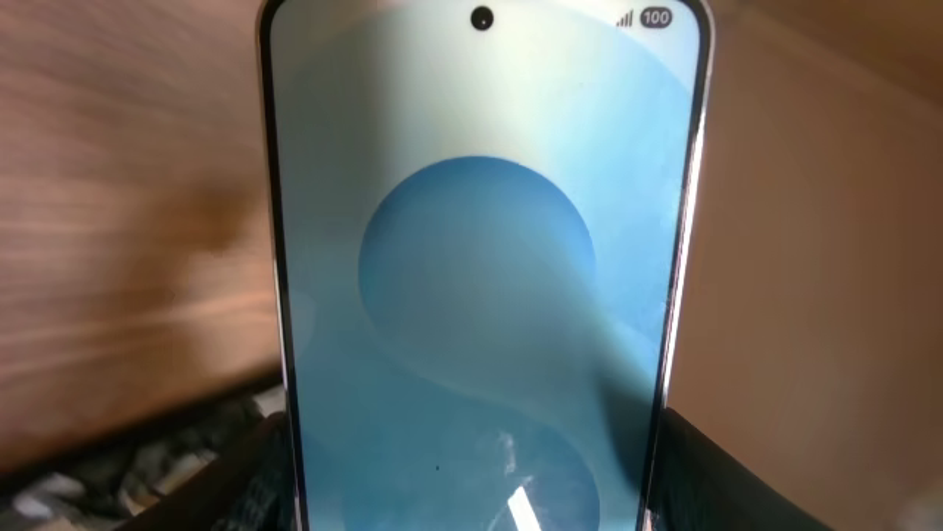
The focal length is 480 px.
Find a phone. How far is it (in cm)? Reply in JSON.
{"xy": [482, 123], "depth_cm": 7.9}
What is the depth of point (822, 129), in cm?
69.3
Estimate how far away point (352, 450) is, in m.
0.090
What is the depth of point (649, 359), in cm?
8.6
